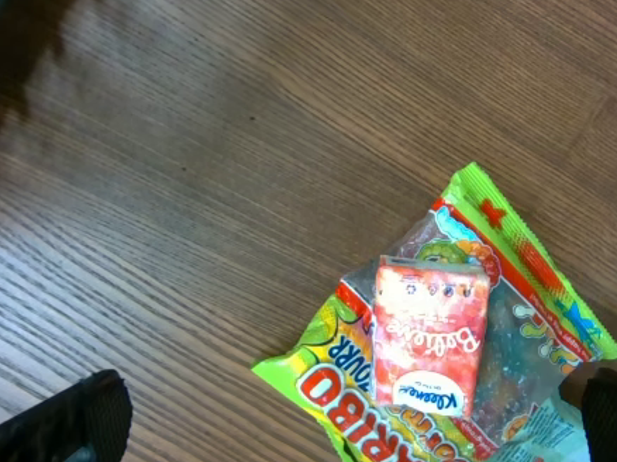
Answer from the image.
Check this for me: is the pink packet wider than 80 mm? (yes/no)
no
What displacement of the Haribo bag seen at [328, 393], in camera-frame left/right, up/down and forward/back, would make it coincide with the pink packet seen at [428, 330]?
right 48 mm, up 40 mm, back 31 mm
